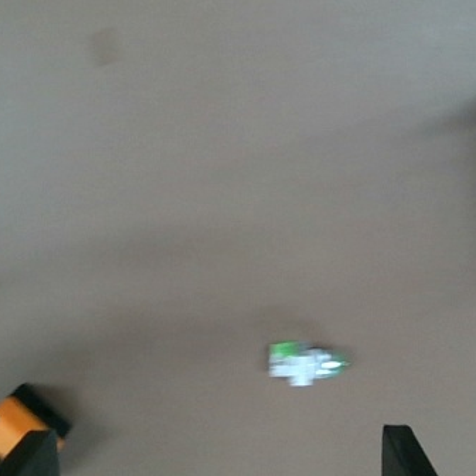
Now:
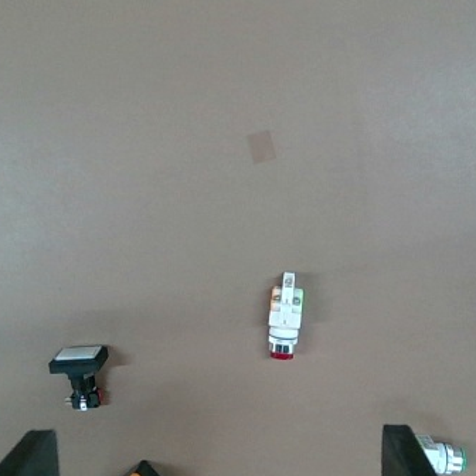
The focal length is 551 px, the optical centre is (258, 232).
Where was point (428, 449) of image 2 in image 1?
[301, 356]
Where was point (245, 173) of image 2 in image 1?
[91, 77]
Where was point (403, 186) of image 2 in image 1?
[263, 82]
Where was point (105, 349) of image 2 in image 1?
out of view
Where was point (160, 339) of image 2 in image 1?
[23, 261]
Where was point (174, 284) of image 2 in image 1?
[30, 202]
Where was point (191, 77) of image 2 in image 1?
out of view
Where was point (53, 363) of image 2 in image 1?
out of view
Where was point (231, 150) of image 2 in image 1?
[73, 52]
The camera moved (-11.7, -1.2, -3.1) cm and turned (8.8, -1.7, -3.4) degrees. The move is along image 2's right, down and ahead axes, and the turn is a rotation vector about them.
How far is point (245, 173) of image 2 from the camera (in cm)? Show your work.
In image 1: (91, 77)
Lens distortion: small
With the camera's turn undone = (91, 77) rotated by (-8.8, 1.7, 3.4) degrees = (120, 157)
Parallax in x = 120 - 245 = -125 px
Pixels from centre = 120 - 258 = -138 px
Depth = (focal length · move right - pixels from centre · move ahead) / parallax = (551 · (-11.7) - (-138) · (-3.1)) / (-125) = (-6446.7 - 427.8) / (-125) = -6874.5 / (-125) = 55.0 cm
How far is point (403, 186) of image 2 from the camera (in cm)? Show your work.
In image 1: (263, 82)
Lens distortion: small
With the camera's turn undone = (263, 82) rotated by (-8.8, 1.7, 3.4) degrees = (285, 171)
Parallax in x = 285 - 403 = -118 px
Pixels from centre = 285 - 258 = 27 px
Depth = (focal length · move right - pixels from centre · move ahead) / parallax = (551 · (-11.7) - 27 · (-3.1)) / (-118) = (-6446.7 - (-83.7)) / (-118) = -6363 / (-118) = 53.9 cm
